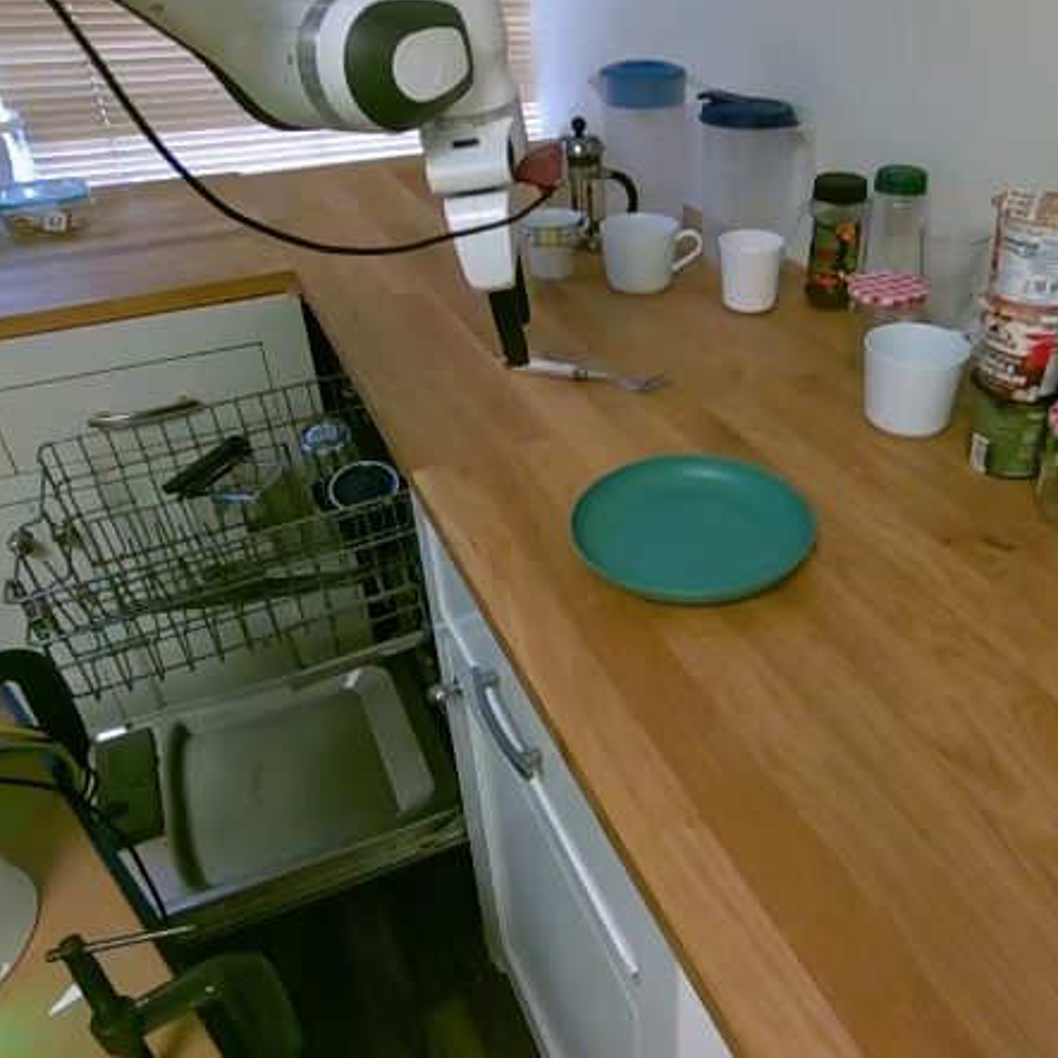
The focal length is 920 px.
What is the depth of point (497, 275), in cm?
73.4
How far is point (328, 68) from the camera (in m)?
0.619
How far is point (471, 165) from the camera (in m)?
0.700
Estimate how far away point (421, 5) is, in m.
0.633
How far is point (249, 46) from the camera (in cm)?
65.4
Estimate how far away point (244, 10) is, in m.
0.652
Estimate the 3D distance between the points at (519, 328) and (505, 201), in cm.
12.9
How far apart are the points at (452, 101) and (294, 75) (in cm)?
10.8
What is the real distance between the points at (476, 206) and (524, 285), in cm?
18.1
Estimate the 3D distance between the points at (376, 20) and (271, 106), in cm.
12.3
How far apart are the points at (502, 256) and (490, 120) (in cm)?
10.7
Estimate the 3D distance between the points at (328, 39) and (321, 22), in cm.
1.6
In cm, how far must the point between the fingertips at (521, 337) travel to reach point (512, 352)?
5.1
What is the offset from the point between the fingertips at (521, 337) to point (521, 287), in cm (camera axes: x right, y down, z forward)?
-0.2, -5.1, 1.2
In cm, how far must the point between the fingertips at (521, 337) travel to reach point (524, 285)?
5.4
